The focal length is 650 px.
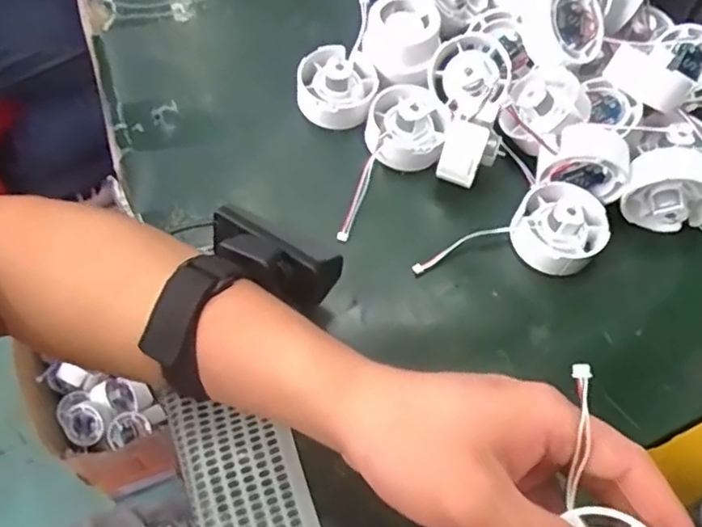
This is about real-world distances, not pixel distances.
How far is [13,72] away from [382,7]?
56.1cm

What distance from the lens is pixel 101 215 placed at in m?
0.338

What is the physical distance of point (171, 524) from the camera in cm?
50.2

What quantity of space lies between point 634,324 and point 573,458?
0.157 meters

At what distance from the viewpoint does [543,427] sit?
0.244m

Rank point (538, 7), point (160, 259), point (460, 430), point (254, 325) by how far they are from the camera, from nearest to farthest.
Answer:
point (460, 430) → point (254, 325) → point (160, 259) → point (538, 7)

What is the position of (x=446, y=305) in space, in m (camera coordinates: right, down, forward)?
(0.058, 0.025, 0.392)

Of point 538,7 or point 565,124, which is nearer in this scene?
point 565,124

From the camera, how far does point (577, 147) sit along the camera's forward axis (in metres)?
0.391

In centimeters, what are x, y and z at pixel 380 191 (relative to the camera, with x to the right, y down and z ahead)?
(1.9, -4.7, 42.3)

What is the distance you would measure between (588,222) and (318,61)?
0.692 ft

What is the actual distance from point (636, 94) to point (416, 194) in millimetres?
159

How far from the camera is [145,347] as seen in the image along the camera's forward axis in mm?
296

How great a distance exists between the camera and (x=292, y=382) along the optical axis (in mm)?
275

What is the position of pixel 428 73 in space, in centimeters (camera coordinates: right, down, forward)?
(5.3, -13.2, 44.7)

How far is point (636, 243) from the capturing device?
0.425 meters

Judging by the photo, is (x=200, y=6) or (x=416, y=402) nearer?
(x=416, y=402)

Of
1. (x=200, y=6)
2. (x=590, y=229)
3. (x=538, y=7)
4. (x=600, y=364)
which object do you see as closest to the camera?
(x=600, y=364)

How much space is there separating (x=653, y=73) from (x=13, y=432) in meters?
1.104

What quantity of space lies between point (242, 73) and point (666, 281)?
1.067 ft

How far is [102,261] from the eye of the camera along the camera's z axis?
1.068 ft

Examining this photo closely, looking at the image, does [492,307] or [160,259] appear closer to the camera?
[160,259]

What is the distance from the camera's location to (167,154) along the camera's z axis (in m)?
0.431
